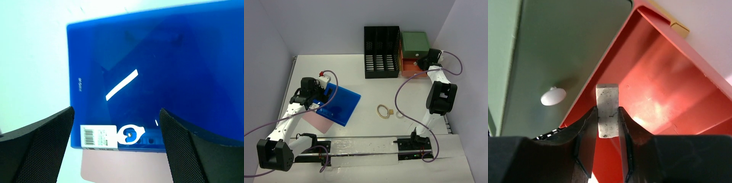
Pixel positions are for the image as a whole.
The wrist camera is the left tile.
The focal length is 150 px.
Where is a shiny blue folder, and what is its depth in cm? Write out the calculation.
Position in the image: (160, 64)
Edges: (155, 10), (160, 151)
Size in pixels = sqrt((160 - 155)^2 + (151 - 10)^2) = 141 px
Real size: about 24.3 cm
Depth = focal length * real size / size in pixels = 150 * 24.3 / 141 = 25.9 cm
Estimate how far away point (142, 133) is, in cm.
26.4
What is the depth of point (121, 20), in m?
0.263
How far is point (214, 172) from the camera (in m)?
0.063
